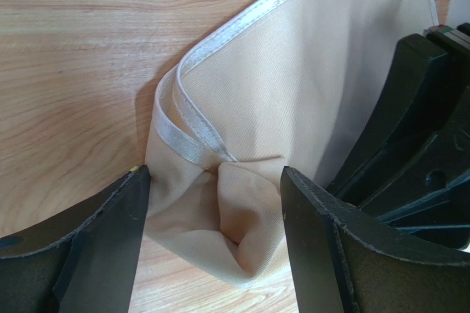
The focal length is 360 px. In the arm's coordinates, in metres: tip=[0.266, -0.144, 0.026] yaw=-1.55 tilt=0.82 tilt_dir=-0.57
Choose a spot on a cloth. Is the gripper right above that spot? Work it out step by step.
Cloth: pixel (266, 97)
Going straight down, the gripper lands at: (197, 166)
Error right in the image ~ 0.040 m
Error up in the image ~ 0.029 m
Image right, in the arm's axes = (cos(yaw), sin(yaw)) = (cos(-1.55), sin(-1.55)) = (0.021, -1.000)
Image up, in the arm's axes = (-sin(yaw), cos(yaw)) = (1.000, 0.021)
Move = error right * image right + error up * image up = 0.040 * (0.021, -1.000) + 0.029 * (1.000, 0.021) = (0.030, -0.039) m
New position = tip + move = (0.266, -0.144) + (0.030, -0.039) = (0.296, -0.183) m
Distance to move = sqrt(0.030**2 + (-0.039)**2) = 0.049 m
Lined up (within 0.02 m)? 0.049 >= 0.02, so no
